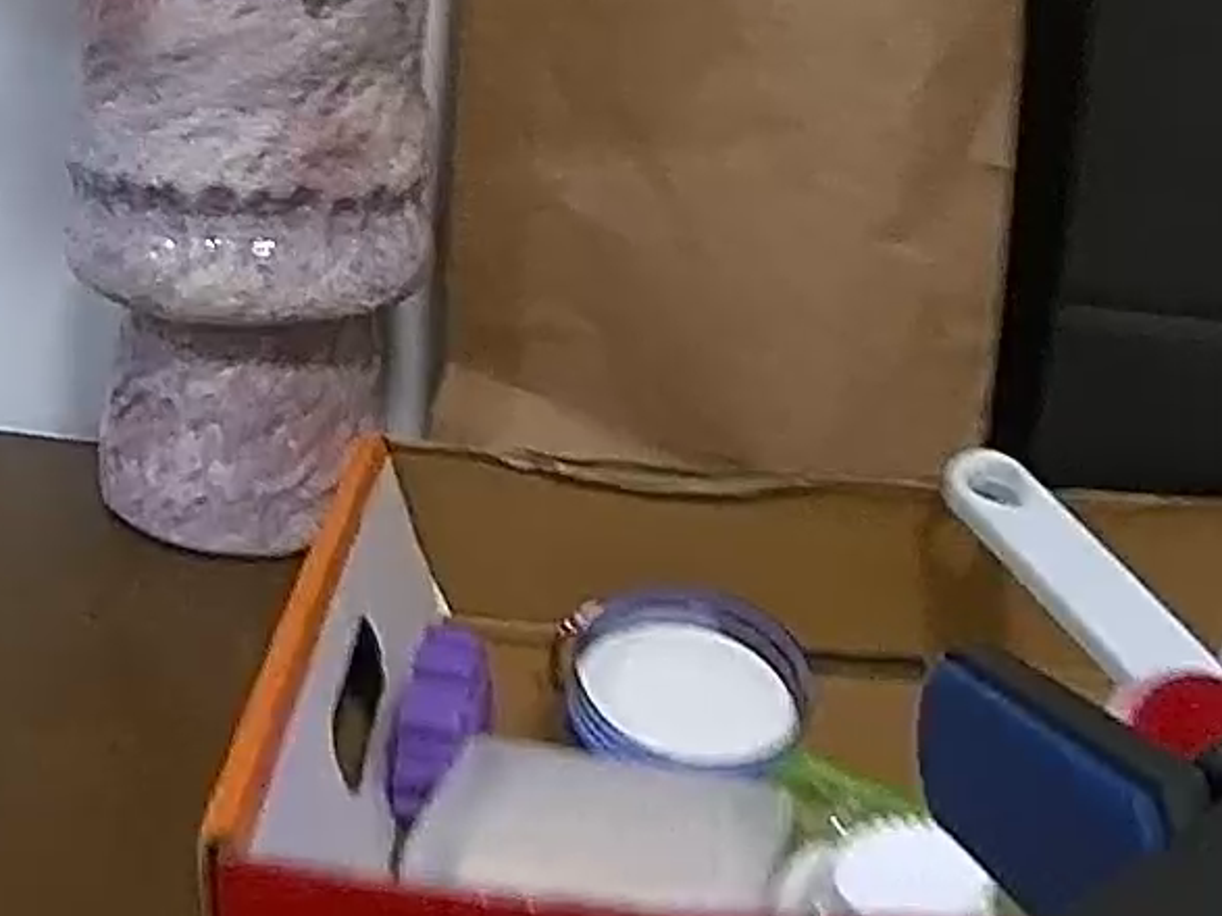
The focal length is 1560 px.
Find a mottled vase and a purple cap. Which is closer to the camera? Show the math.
Mottled vase: at (257, 132), depth ≈ 50.7 cm
Purple cap: at (442, 704), depth ≈ 38.6 cm
Comparison: 38.6 < 50.7
Closer: purple cap
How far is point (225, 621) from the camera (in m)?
0.516
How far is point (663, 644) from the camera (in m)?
0.442
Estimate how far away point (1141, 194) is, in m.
0.481
